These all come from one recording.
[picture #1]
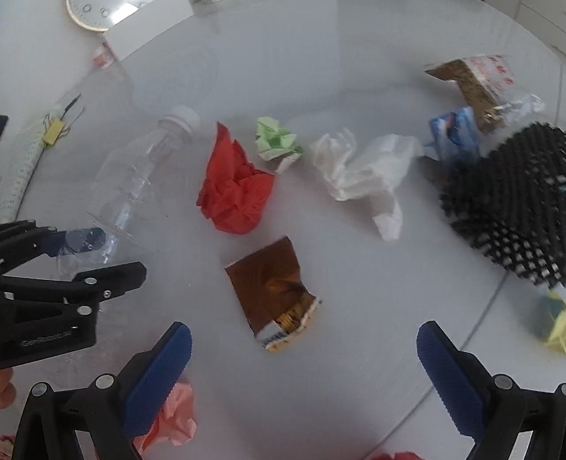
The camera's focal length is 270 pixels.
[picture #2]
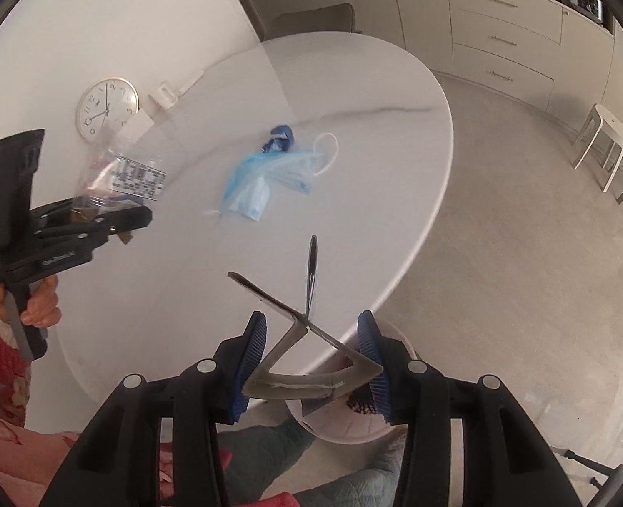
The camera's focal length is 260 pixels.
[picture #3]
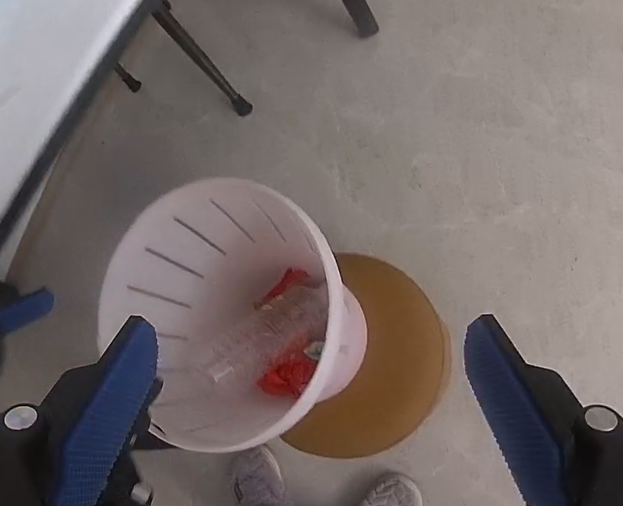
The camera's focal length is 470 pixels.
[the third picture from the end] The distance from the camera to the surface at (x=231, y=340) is 6.6 inches.
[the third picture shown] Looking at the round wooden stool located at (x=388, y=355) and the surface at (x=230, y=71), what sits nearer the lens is the round wooden stool located at (x=388, y=355).
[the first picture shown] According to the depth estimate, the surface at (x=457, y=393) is 2.5 inches from the camera.
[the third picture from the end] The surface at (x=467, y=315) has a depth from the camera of 5.7 inches.
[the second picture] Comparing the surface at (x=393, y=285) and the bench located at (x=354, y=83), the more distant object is the bench located at (x=354, y=83).
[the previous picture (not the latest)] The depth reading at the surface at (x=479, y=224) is 37.4 inches.
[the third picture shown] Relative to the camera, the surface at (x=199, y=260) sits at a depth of 20.9 inches.
